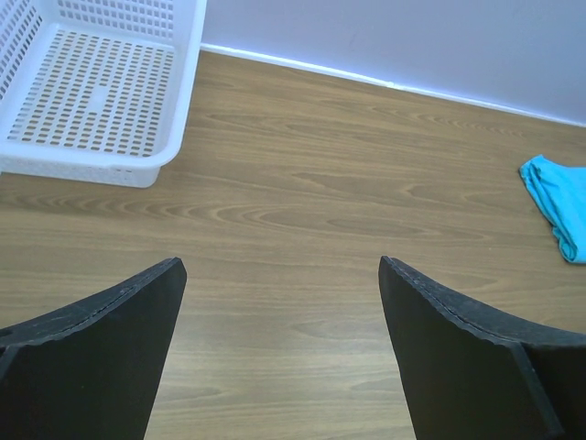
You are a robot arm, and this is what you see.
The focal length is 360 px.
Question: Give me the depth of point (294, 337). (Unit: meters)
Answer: 0.418 m.

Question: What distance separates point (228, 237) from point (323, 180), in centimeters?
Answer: 17.2 cm.

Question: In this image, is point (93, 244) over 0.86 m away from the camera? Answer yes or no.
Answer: No.

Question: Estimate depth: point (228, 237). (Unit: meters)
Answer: 0.455 m.

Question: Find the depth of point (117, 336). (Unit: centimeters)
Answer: 9.5 cm.

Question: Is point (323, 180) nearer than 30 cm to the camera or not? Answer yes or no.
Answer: No.

